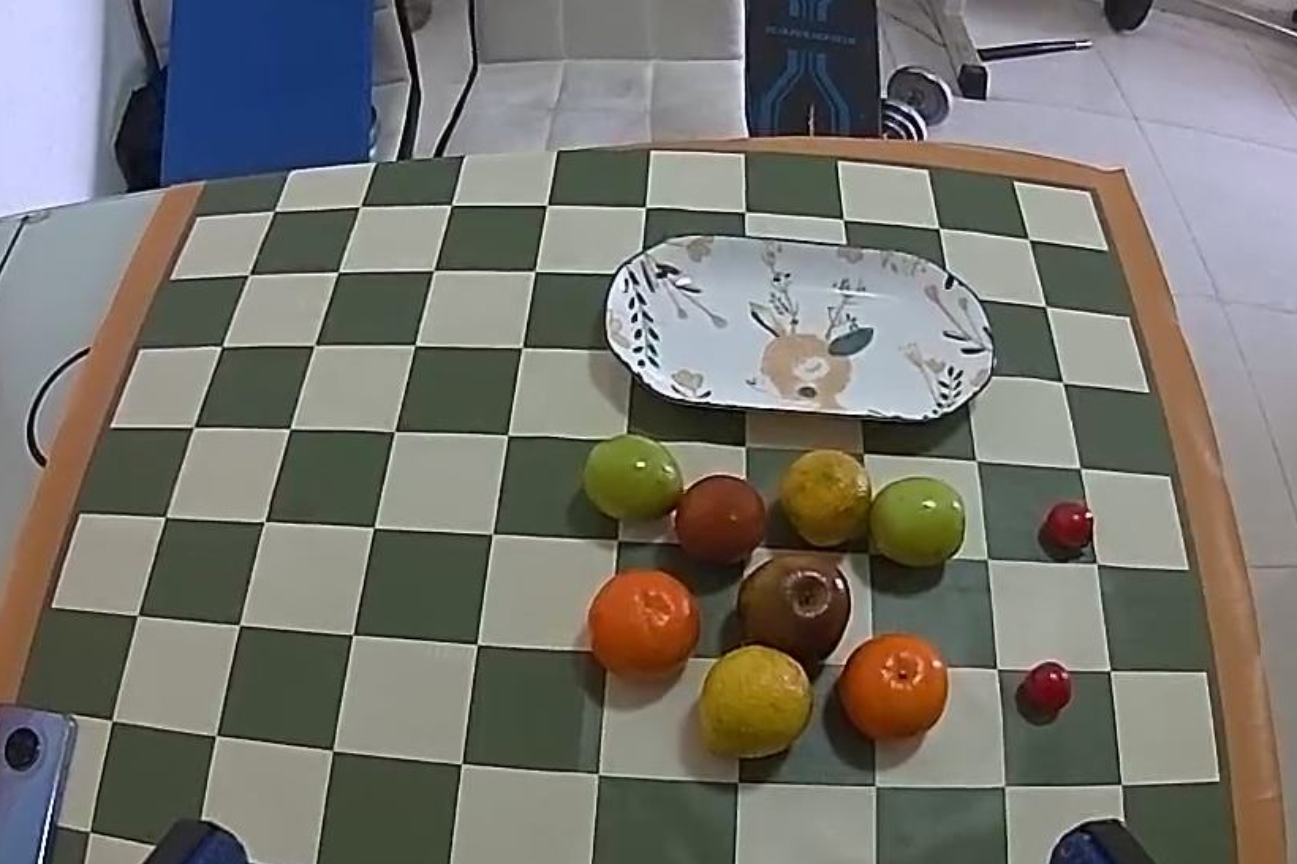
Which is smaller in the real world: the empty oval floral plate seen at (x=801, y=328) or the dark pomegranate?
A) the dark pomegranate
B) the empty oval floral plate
A)
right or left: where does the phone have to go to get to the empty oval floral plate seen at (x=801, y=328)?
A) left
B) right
B)
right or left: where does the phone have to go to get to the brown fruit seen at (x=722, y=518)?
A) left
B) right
B)
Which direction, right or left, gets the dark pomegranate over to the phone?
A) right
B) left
B)
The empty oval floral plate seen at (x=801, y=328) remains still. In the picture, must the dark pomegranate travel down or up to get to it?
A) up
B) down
A)
